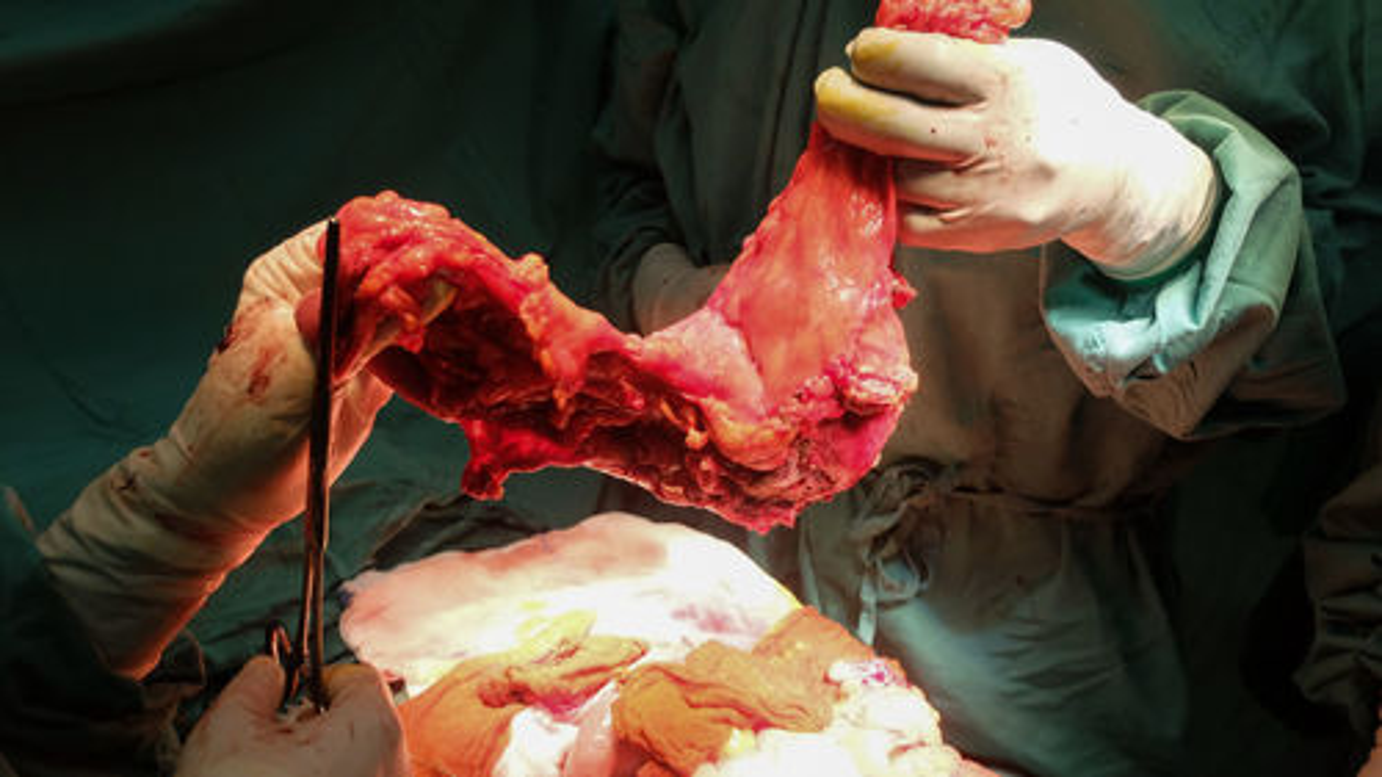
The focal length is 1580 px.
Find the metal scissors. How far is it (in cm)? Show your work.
Pixel: (316, 507)
Endpoints: (283, 706), (333, 219)
Size in the image = sqrt((333 - 283)**2 + (706 - 219)**2) = 490 px
Physical size ~ 21.3 cm
Distance from the camera = focal length * physical size / size in the image = 1580 * 21.3 / 490 = 68.7 cm
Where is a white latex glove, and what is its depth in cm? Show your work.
Pixel: (205, 474)
Endpoints: (95, 640), (316, 230)
Size in the image = sqrt((316 - 95)**2 + (640 - 230)**2) = 466 px
Physical size ~ 19.2 cm
Distance from the camera = focal length * physical size / size in the image = 1580 * 19.2 / 466 = 65.1 cm
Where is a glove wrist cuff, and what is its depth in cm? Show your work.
Pixel: (1153, 206)
Endpoints: (1115, 277), (1189, 142)
Size in the image = sqrt((1189 - 1115)**2 + (277 - 142)**2) = 154 px
Physical size ~ 7.8 cm
Distance from the camera = focal length * physical size / size in the image = 1580 * 7.8 / 154 = 80.0 cm
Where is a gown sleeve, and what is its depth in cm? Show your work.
Pixel: (1209, 302)
Endpoints: (1170, 432), (1259, 134)
Size in the image = sqrt((1259 - 1170)**2 + (432 - 134)**2) = 311 px
Physical size ~ 16.0 cm
Distance from the camera = focal length * physical size / size in the image = 1580 * 16.0 / 311 = 81.3 cm
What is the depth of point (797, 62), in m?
1.024
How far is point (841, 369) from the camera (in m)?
0.729
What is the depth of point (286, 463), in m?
0.648
